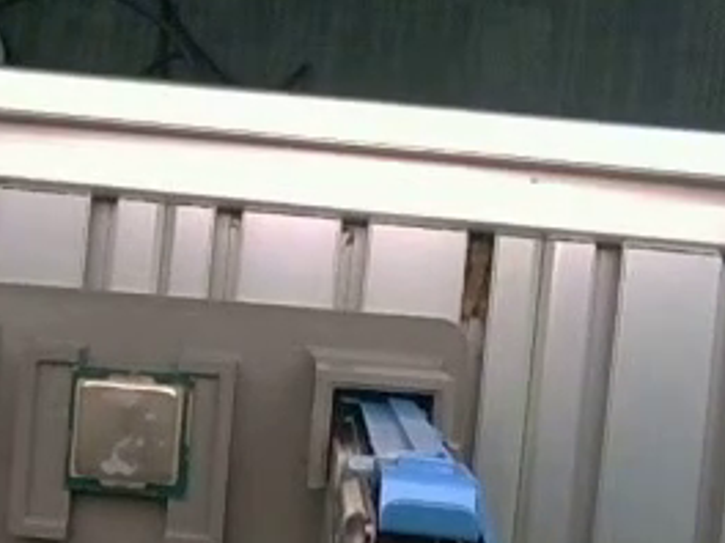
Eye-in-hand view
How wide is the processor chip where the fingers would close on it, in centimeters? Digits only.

3.3

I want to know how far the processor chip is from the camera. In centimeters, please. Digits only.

32.3

